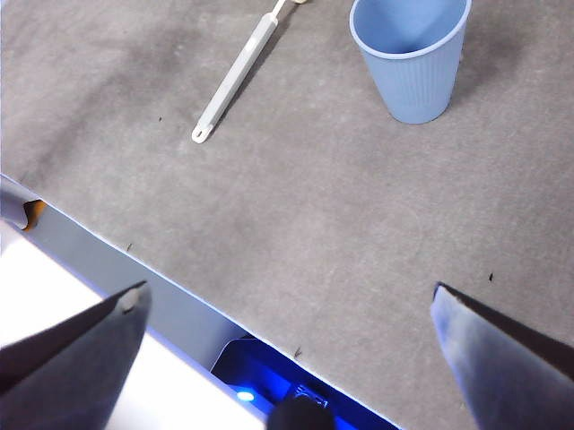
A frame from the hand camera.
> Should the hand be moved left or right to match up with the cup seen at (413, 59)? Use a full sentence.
In the photo, the cup seen at (413, 59) is found to the right of the gripper.
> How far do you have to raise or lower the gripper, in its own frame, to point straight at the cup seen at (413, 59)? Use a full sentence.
In the end effector frame, the vertical misalignment between the approach axis and the cup seen at (413, 59) is 71 mm up.
